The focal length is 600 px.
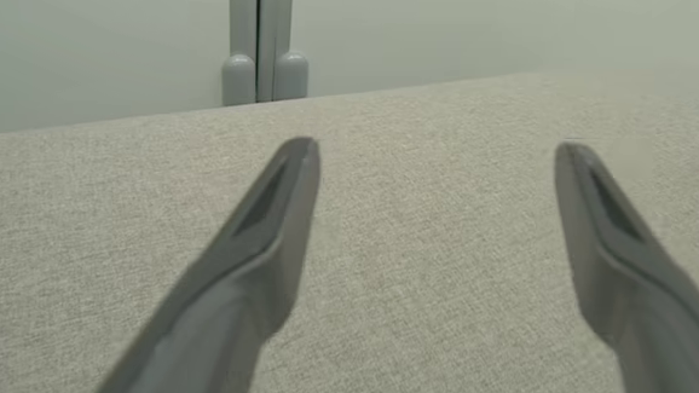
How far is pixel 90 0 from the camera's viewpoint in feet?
2.061

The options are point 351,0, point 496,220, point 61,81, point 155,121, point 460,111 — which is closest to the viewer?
point 496,220

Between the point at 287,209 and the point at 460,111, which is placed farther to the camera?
the point at 460,111

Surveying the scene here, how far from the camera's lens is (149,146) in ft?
1.136

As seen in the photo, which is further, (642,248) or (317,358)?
(317,358)

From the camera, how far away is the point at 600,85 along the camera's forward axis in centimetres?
48.6

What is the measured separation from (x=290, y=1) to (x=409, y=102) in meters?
0.353

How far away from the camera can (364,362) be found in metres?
0.237

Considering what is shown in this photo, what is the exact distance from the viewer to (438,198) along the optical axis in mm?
323

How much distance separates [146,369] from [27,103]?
2.287ft

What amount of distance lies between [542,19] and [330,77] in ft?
1.150

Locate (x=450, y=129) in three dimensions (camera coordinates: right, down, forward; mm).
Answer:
(68, -45, 391)

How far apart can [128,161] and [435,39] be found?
58.4 centimetres

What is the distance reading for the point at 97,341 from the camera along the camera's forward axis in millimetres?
235

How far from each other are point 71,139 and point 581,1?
0.791 m

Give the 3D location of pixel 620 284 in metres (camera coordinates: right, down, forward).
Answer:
(0.036, 0.012, 0.077)

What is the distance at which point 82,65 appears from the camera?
0.668 m

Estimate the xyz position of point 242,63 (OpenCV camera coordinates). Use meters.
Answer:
(-0.132, -0.166, 0.736)

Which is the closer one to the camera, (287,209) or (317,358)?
(287,209)

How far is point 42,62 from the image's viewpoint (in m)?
0.651

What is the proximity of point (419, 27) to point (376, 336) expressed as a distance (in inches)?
24.87

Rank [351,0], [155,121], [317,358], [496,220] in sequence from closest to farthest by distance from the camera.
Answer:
[317,358] < [496,220] < [155,121] < [351,0]

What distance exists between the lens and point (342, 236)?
29.2cm
